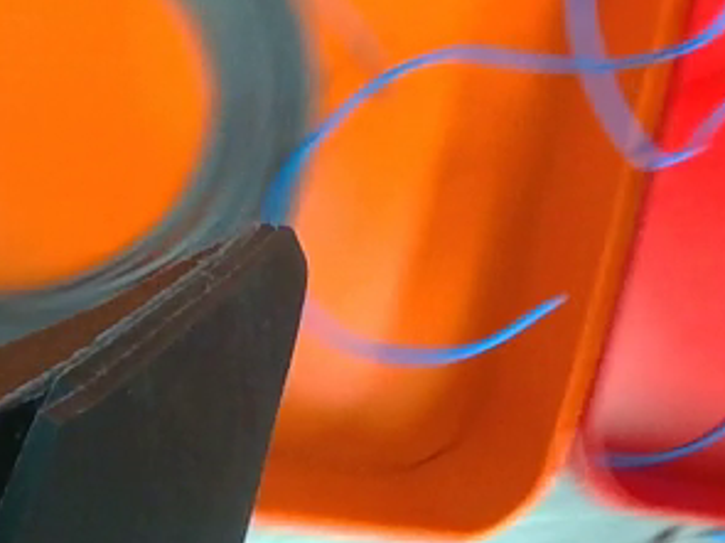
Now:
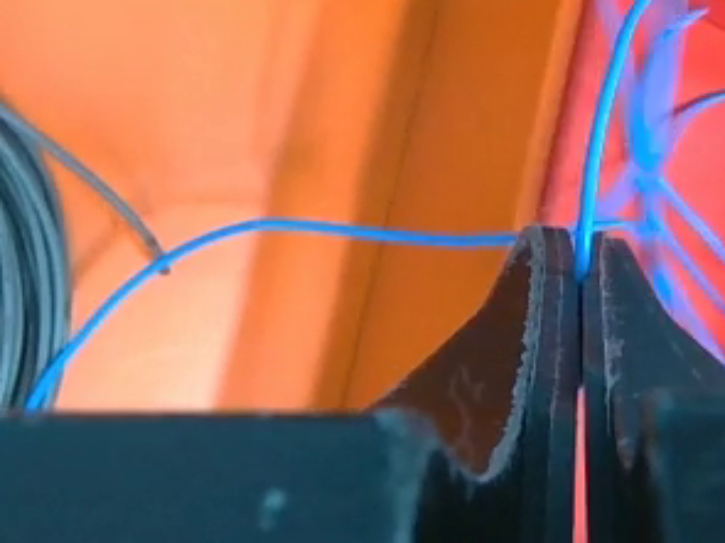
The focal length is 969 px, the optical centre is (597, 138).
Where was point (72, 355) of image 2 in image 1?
[316, 151]
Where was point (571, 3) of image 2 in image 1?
out of view
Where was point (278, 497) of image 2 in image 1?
on the gripper
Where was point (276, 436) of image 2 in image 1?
on the gripper
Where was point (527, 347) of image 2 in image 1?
on the gripper
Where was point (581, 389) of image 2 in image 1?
on the gripper
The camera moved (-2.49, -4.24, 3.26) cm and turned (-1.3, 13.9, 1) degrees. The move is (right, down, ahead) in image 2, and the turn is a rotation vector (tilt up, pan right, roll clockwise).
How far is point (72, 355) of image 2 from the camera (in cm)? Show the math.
Same point in image 1: (316, 151)
Lens distortion: small
Corrected for the turn = (316, 151) rotated by (1.3, -13.9, -1) degrees = (36, 137)
Parallax in y = 137 − 355 = -218 px
Pixels from centre = 137 − 138 = -1 px
Depth = (focal length × move down − pixels from centre × move ahead) ÷ parallax = (969 × (-4.24) − (-1) × 3.26) ÷ (-218) = (-4108.56 − (-3.26)) ÷ (-218) = -4105.3 ÷ (-218) = 18.8 cm
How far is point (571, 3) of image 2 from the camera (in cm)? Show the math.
Same point in image 1: out of view, so can't triangulate
Depth by eye ≈ 19.4 cm
